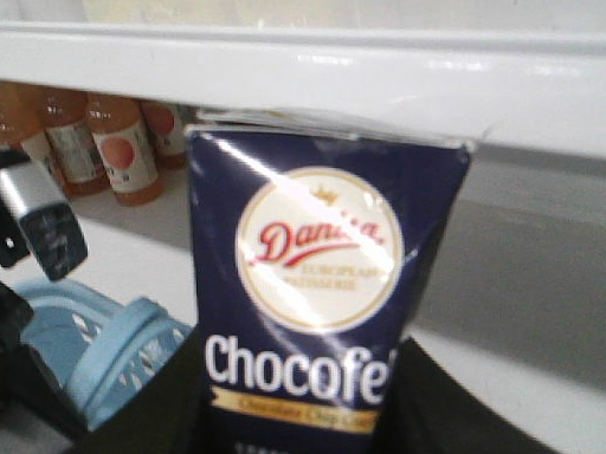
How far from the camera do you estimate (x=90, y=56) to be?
0.32 m

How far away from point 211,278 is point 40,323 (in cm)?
32.6

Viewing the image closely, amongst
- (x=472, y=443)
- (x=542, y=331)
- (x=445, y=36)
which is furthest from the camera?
(x=542, y=331)

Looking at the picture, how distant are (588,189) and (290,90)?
0.43m

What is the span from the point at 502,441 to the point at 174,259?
60.5cm

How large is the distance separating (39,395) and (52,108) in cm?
61.2

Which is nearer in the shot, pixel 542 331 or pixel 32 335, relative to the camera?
pixel 32 335

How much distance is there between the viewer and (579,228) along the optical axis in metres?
0.59

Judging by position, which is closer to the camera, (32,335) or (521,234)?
(32,335)

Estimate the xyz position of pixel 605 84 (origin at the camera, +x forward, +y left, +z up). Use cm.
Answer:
(17.7, -9.1, 4.3)

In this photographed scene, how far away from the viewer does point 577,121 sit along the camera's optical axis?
0.18 metres

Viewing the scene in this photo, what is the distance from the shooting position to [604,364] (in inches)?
17.88

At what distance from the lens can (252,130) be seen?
85 mm

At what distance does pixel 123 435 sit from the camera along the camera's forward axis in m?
0.07

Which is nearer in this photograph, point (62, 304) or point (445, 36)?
point (445, 36)

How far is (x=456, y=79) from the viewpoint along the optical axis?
20.3cm

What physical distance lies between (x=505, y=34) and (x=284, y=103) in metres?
0.10

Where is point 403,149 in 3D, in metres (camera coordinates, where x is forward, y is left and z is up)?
(0.081, -0.014, 0.011)

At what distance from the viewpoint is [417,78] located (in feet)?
0.69

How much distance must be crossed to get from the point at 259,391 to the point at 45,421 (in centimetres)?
18.0

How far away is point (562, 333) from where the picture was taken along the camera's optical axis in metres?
0.49

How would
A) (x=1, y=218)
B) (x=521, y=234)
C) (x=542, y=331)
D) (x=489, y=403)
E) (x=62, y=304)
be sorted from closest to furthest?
(x=1, y=218) < (x=62, y=304) < (x=489, y=403) < (x=542, y=331) < (x=521, y=234)

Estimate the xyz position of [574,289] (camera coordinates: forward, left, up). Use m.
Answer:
(0.528, -0.241, -0.055)
